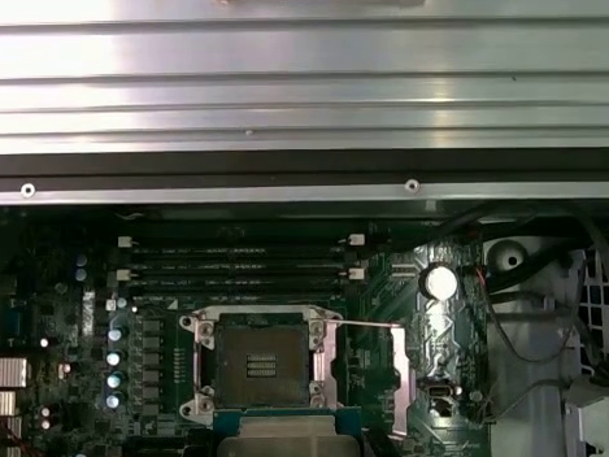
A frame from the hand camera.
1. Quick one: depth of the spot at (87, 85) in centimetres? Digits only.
35.4
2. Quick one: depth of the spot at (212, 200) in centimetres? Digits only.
18.2
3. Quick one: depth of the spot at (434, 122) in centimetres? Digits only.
36.7
